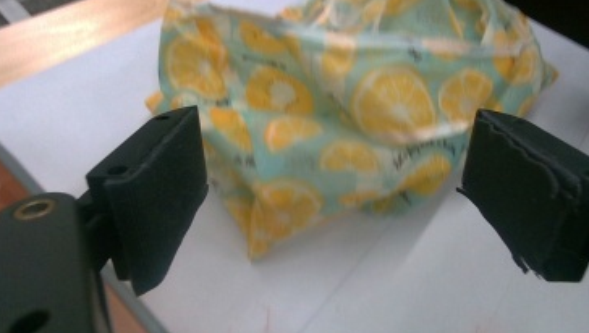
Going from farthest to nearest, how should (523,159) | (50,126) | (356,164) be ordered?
(50,126), (356,164), (523,159)

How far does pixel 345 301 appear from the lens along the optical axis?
0.23 meters

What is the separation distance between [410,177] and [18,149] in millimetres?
277

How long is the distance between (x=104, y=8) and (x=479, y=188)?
41.5 centimetres

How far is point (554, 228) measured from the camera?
2.80 inches

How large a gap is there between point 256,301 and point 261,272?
19 mm

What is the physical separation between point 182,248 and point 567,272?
0.697 feet

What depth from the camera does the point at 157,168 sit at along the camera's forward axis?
0.08 meters

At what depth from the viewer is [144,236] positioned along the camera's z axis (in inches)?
2.92

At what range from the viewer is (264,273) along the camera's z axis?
0.23 metres

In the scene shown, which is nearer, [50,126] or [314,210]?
[314,210]

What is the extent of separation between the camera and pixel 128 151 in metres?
0.08

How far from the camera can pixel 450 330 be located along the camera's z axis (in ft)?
0.74

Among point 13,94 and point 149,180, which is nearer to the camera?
point 149,180

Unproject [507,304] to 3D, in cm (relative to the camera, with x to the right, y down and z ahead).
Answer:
(14.9, 9.7, 23.7)

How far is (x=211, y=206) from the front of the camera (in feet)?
0.84

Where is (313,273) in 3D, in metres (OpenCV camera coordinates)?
(0.013, 0.072, 0.236)

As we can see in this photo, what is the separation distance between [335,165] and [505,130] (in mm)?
129

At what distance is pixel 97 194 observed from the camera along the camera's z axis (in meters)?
0.07

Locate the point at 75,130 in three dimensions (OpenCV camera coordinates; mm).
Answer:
(-168, -28, 277)

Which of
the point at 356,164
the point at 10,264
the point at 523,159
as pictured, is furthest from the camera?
the point at 356,164

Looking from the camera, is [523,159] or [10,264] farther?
[523,159]

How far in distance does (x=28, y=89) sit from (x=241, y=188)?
0.21 metres
